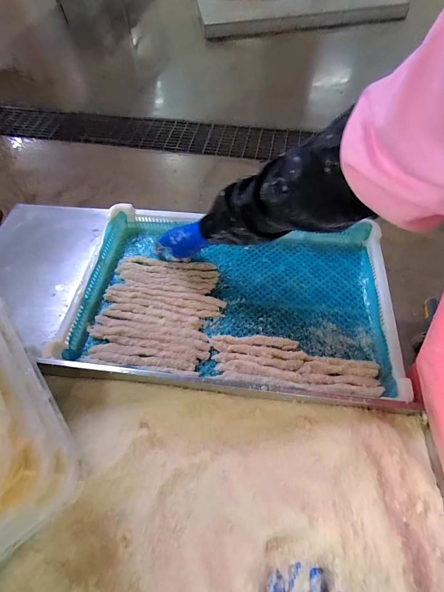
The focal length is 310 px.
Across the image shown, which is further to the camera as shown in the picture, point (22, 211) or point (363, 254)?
point (22, 211)

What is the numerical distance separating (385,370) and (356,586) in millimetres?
295

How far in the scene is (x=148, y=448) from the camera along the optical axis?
1.591 ft

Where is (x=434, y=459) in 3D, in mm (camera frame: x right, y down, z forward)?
(291, 224, 431)

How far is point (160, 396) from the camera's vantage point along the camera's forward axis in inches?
19.80

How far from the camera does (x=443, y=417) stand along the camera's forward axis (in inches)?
11.56

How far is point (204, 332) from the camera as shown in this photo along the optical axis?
596 millimetres

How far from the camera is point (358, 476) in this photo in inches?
16.73

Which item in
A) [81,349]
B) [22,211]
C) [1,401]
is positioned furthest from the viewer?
[22,211]

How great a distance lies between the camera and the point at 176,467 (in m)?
0.479

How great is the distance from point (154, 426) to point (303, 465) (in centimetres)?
23.0

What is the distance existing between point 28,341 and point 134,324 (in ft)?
0.674

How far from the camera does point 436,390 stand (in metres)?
0.303

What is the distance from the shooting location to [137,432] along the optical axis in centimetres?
49.2

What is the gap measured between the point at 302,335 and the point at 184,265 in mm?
283

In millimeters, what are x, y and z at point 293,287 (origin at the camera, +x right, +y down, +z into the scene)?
(147, -17, 646)

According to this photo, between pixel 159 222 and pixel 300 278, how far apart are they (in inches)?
13.69

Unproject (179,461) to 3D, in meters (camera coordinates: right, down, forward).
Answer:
(-0.066, 0.254, 0.481)

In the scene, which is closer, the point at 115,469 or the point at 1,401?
the point at 1,401

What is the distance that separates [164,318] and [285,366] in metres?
0.244

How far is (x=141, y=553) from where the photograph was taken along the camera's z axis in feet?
1.362

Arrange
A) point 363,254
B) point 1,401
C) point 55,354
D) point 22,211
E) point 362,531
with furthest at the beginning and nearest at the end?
point 22,211, point 363,254, point 55,354, point 362,531, point 1,401

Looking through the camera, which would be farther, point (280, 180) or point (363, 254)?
point (363, 254)
